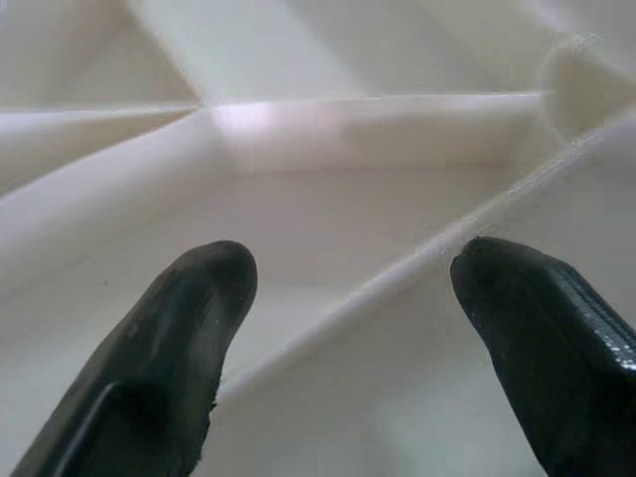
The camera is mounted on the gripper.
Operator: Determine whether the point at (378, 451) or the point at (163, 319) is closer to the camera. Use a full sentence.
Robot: Checking the point at (378, 451) against the point at (163, 319), the one with less depth is the point at (163, 319).
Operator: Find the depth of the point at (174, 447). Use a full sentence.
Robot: Relative to the camera, the point at (174, 447) sits at a depth of 0.063 m.
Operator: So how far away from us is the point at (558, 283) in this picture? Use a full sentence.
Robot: From the viewpoint of this photo, the point at (558, 283) is 0.068 m away.
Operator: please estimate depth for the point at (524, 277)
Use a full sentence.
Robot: From the lens, the point at (524, 277) is about 0.074 m away.
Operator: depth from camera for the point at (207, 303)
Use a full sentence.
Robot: Relative to the camera, the point at (207, 303) sits at a depth of 0.072 m.
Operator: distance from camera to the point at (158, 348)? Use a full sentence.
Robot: The range from the camera to the point at (158, 348) is 0.060 m.
